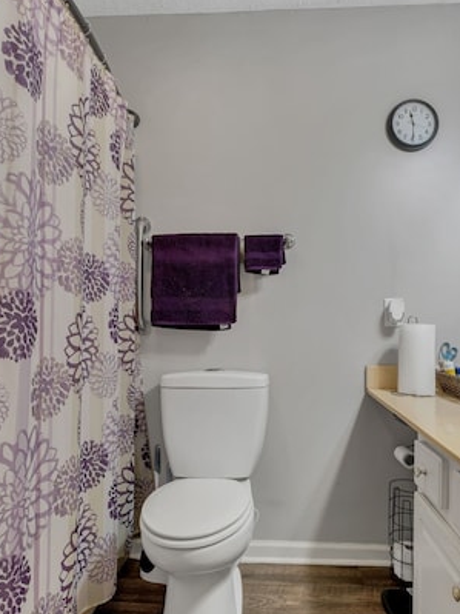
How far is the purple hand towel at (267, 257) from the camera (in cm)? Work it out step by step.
Edge pixels: (242, 254), (285, 254)
Physical size ≈ 18.1 cm
Size in pixels = 285 − 242 = 43 px
Focal length ≈ 440 px
Distance = focal length × physical size ÷ size in pixels = 440 × 18.1 ÷ 43 = 185.2 cm
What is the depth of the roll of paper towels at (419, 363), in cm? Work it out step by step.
Edge pixels: (416, 322), (416, 396)
Physical size ≈ 28.7 cm
Size in pixels = 396 − 322 = 74 px
Distance = focal length × physical size ÷ size in pixels = 440 × 28.7 ÷ 74 = 170.6 cm
